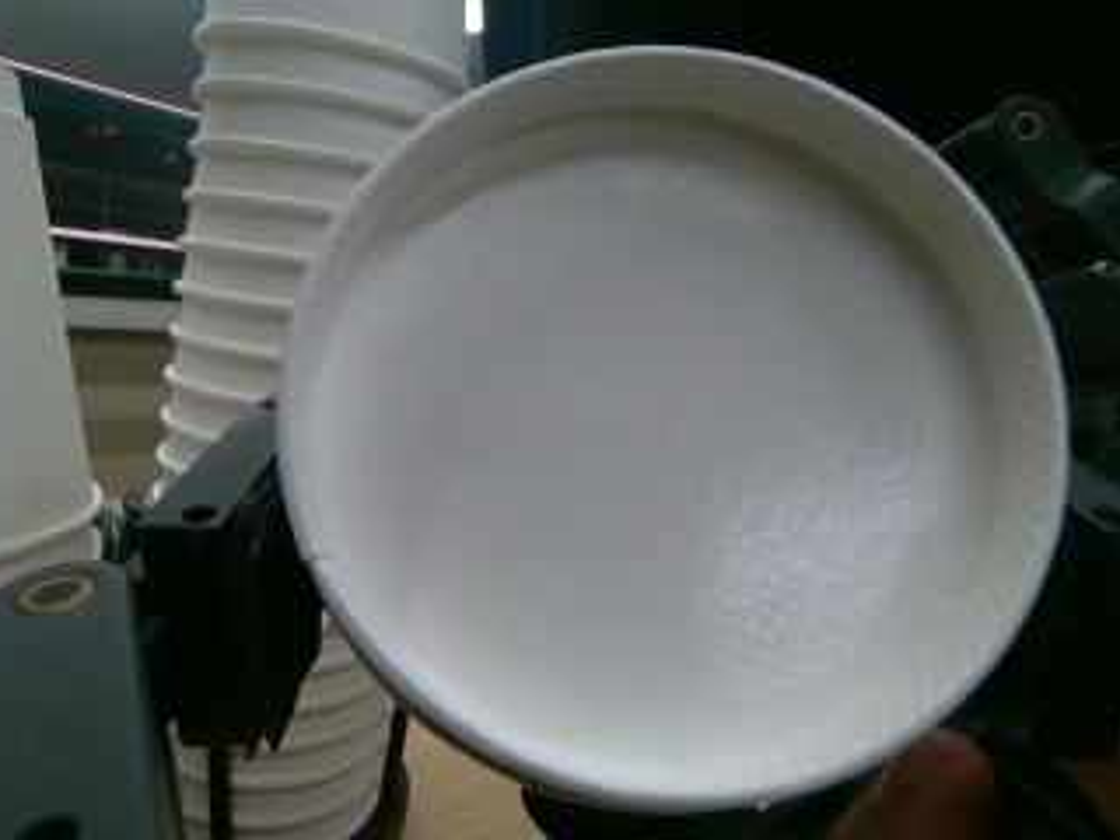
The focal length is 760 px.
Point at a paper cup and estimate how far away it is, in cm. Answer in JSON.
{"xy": [673, 428], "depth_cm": 8.6}
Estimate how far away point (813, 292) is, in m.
0.089
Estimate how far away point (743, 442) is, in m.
0.085
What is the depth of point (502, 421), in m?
0.085
